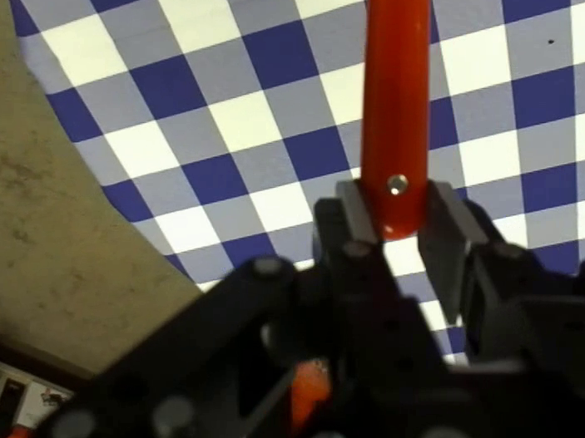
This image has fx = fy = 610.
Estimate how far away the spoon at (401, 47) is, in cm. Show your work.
Real size ≈ 1.5 cm
Edges: (365, 46), (429, 48)
Size in the image = sqrt((429 - 365)^2 + (48 - 46)^2) = 64 px
Distance from the camera = focal length * real size / size in the image = 610 * 1.5 / 64 = 14.3 cm
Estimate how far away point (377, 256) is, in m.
0.127
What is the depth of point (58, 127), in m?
1.383
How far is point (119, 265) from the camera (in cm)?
166.3
